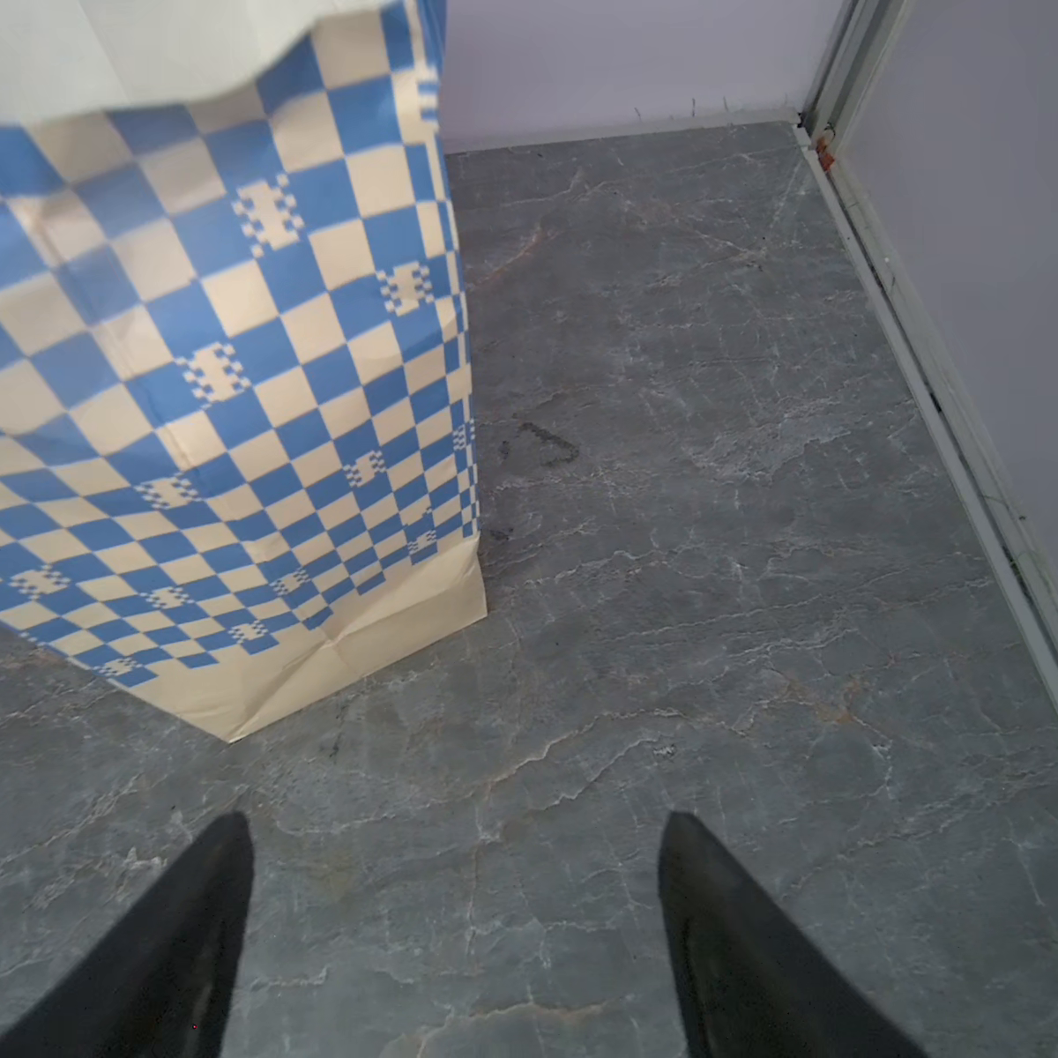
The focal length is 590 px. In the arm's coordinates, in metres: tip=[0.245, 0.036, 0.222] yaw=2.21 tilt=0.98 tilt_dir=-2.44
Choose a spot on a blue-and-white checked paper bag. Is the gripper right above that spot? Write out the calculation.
Blue-and-white checked paper bag: at (83, 358)
Spot straight below the gripper: (492, 860)
Offset right in the picture ~ -0.069 m
Offset up in the picture ~ 0.080 m
Picture right, in the arm's axes = (cos(yaw), sin(yaw)) = (cos(2.21), sin(2.21)) = (-0.597, 0.803)
Picture up, in the arm's axes = (-sin(yaw), cos(yaw)) = (-0.803, -0.597)
Move = offset right * picture right + offset up * picture up = -0.069 * (-0.597, 0.803) + 0.080 * (-0.803, -0.597) = (-0.023, -0.103) m
Goal = tip + move = (0.245, 0.036) + (-0.023, -0.103) = (0.222, -0.067) m
Distance to move = sqrt((-0.023)**2 + (-0.103)**2) = 0.106 m
Lined up (within 0.02 m)? 0.106 >= 0.02, so no
